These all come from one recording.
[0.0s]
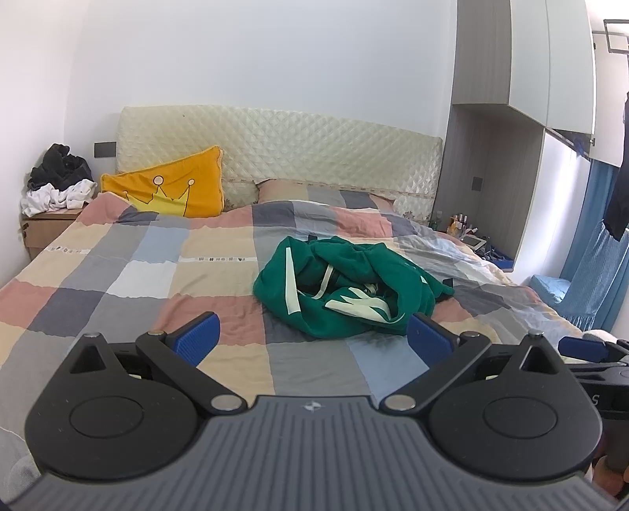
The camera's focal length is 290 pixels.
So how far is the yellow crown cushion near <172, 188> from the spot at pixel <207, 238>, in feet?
Approx. 1.4 ft.
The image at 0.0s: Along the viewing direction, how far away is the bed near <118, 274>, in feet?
Approx. 2.3 ft.
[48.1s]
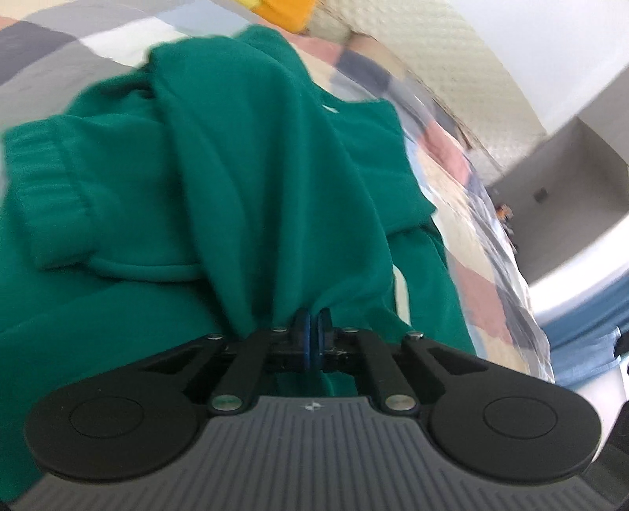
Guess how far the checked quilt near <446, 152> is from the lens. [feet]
Approx. 2.8 ft.
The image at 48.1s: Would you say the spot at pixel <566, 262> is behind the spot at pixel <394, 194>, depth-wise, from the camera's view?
Yes.
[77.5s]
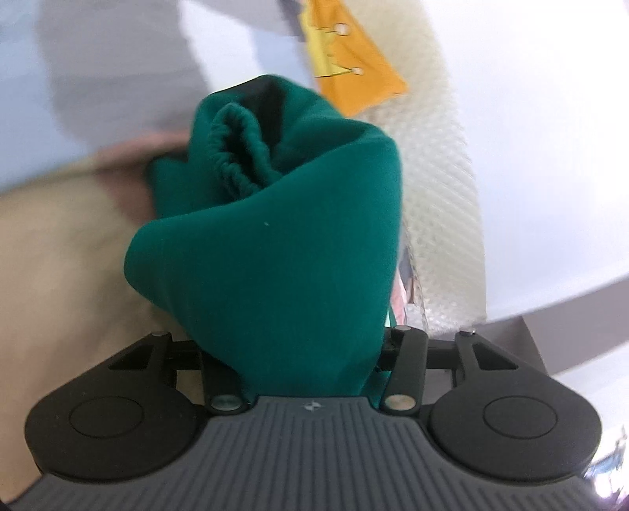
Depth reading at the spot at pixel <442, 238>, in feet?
Approx. 4.0 ft.
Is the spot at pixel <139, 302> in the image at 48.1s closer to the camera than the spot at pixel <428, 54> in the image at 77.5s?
Yes.
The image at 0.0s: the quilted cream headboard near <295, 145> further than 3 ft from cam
Yes.
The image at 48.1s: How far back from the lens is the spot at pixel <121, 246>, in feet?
Approx. 0.4 ft.
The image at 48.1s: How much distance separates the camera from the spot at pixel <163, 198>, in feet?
Approx. 0.5 ft.
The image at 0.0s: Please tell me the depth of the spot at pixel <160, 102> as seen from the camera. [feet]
Approx. 4.2 ft.
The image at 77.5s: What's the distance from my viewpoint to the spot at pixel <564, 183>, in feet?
Approx. 3.4 ft.
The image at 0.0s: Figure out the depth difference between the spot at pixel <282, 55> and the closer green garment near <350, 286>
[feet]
Approx. 2.0 ft.
